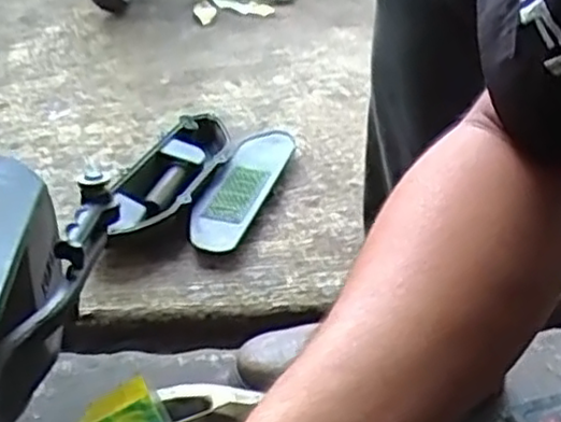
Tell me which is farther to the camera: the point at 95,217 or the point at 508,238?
the point at 95,217

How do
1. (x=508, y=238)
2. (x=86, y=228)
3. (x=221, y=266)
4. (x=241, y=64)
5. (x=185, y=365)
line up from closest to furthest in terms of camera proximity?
(x=508, y=238) → (x=86, y=228) → (x=185, y=365) → (x=221, y=266) → (x=241, y=64)

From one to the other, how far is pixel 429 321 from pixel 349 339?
3.5 cm

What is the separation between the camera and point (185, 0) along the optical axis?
209.1 cm

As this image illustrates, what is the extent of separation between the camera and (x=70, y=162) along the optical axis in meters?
1.28

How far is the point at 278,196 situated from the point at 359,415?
0.88m

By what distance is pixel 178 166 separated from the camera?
115.1 cm

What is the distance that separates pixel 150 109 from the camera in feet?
4.53

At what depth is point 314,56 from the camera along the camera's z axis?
5.274ft

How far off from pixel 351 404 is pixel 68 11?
5.948ft

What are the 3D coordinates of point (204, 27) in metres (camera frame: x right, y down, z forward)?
(-0.174, -0.415, 1.738)

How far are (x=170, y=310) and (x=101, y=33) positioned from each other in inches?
38.16

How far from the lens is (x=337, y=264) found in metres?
1.02

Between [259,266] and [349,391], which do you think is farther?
[259,266]

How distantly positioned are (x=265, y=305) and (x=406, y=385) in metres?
0.67

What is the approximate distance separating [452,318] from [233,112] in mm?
1113

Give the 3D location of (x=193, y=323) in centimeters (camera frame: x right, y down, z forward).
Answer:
(-11.2, 14.6, 95.3)

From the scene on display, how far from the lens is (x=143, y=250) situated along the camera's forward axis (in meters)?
1.01

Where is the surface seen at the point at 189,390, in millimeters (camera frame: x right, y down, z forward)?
(-86, 170, 692)

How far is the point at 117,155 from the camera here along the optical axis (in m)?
1.30

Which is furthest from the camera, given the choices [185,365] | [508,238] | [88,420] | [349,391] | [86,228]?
[185,365]

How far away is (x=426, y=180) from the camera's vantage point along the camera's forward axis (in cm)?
36.7
